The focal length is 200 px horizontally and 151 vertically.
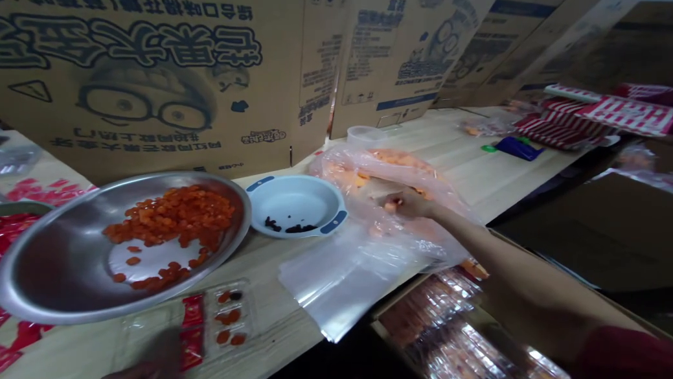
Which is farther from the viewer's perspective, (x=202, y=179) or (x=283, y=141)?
(x=283, y=141)

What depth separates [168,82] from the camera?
1.017ft

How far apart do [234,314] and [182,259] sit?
179 mm

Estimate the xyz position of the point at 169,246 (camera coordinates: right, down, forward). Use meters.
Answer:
(-0.365, 0.166, 0.422)

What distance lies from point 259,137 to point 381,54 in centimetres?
56.6

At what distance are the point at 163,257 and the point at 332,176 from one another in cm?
45.0

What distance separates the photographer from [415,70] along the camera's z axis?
0.814 m

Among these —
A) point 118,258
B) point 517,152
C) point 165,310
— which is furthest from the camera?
point 517,152

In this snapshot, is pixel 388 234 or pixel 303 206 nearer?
pixel 388 234

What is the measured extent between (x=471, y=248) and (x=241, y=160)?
0.575m

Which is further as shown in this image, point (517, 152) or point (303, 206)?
point (517, 152)

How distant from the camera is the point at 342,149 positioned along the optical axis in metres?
0.536

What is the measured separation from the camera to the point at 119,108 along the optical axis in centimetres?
30.8

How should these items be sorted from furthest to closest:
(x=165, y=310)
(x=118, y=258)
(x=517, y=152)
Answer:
(x=517, y=152) > (x=118, y=258) > (x=165, y=310)

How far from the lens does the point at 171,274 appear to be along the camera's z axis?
1.210 feet

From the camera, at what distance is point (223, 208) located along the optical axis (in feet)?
1.543

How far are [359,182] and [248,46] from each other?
19.45 inches

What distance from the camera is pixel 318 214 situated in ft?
1.735

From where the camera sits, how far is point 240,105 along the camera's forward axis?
1.332ft

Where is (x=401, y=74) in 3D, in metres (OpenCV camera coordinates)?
(0.254, -0.598, 0.804)

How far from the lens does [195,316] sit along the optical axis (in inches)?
12.83

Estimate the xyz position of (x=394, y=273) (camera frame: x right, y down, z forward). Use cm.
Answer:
(11.7, 22.8, 45.0)

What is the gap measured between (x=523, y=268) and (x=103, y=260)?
28.23 inches
